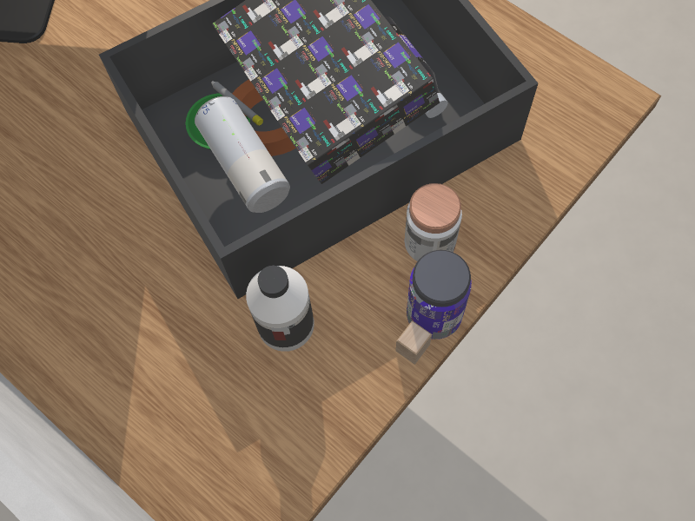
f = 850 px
camera depth of the surface at (344, 62) (mm):
921
lens-to-jar at (432, 220) distance (mm):
899
dist the bottle at (281, 307) to the can at (241, 154) (mm):
184
closest to lens, the surface at (218, 180) or the bottle at (281, 307):
bottle at (281, 307)
the box at (328, 75) depth from viewpoint (mm):
921
true distance the box at (328, 75) to the jar at (432, 220) (mm):
195
